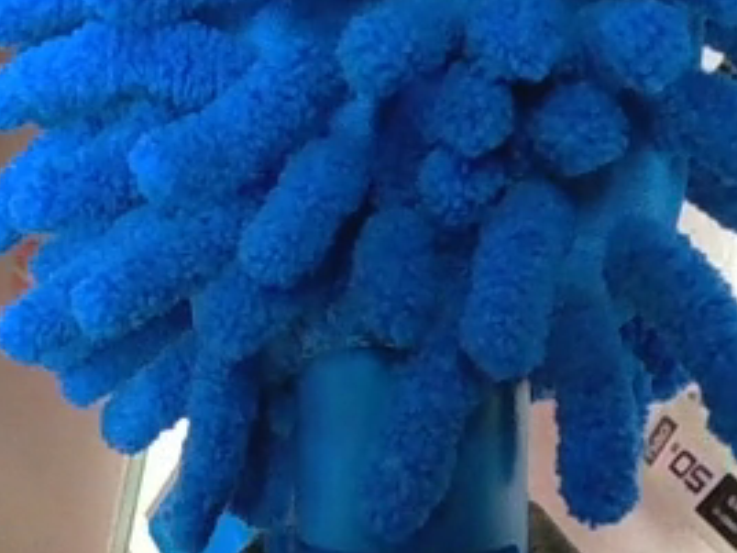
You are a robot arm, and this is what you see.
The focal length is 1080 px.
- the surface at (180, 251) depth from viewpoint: 10.0cm
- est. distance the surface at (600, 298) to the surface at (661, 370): 1.7cm
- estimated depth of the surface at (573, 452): 9.7cm
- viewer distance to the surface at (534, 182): 9.7cm
